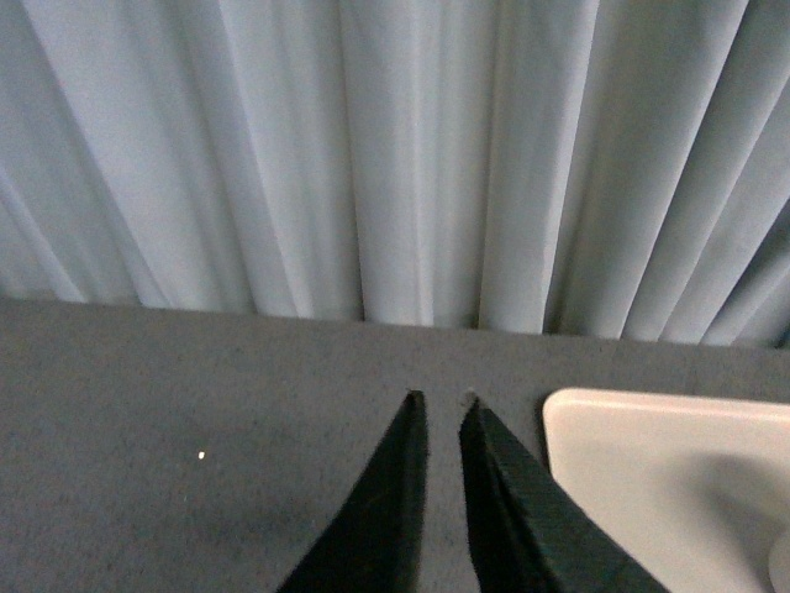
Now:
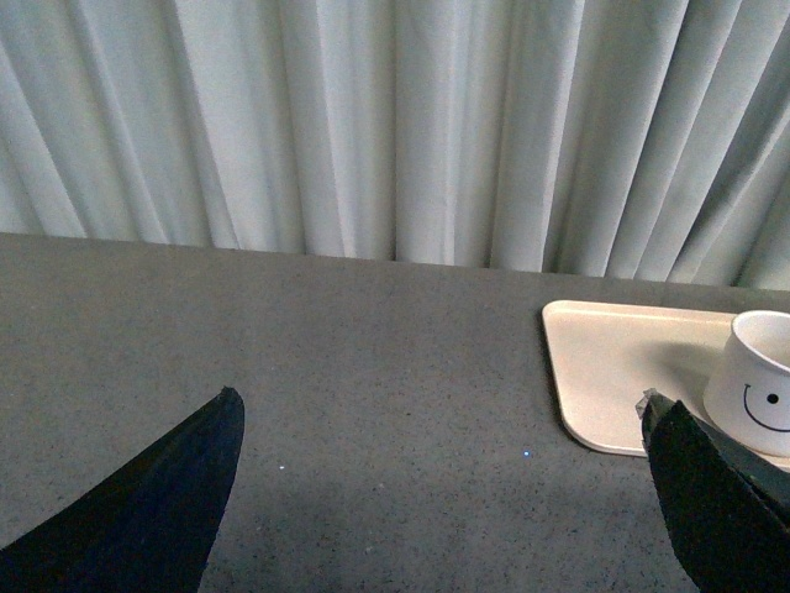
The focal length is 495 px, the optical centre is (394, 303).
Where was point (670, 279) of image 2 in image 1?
[705, 341]
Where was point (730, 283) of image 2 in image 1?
[778, 344]
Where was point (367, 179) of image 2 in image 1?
[319, 225]
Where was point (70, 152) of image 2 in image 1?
out of view
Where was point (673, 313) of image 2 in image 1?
[715, 399]
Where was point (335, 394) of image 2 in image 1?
[258, 566]
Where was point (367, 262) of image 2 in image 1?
[325, 325]
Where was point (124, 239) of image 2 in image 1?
[34, 295]
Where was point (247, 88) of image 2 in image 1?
[153, 117]
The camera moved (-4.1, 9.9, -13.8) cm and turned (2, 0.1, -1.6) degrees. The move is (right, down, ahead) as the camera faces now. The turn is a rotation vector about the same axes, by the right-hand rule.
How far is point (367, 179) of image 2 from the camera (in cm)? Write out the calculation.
In image 1: (319, 225)
Lens distortion: small
With the camera's turn undone = (319, 225) rotated by (-2, -0.1, 1.6) degrees = (320, 241)
Shift in y = 241 - 179 = 62 px
Pixels from centre = 241 - 303 = -62 px
Depth = (focal length * move down - pixels from centre * move ahead) / shift = (495 * 9.9 - (-62) * (-13.8)) / 62 = (4900.5 - 855.6) / 62 = 4044.9 / 62 = 65.2 cm
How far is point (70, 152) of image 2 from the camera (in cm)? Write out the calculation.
In image 1: out of view, so can't triangulate
Estimated depth ≈ 67.4 cm
